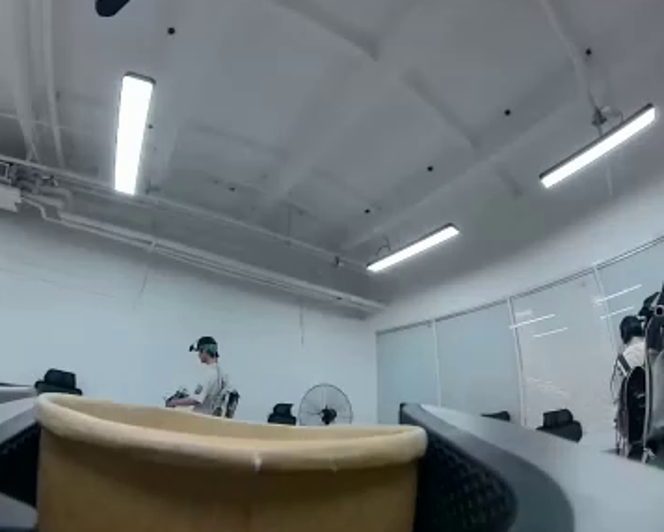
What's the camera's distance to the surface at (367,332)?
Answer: 17.5 feet
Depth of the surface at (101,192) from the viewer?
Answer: 8.2 feet
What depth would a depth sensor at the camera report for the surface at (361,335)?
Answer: 17.0 feet
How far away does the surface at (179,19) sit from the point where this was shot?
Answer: 5.4 feet
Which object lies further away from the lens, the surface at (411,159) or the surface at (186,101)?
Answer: The surface at (411,159)
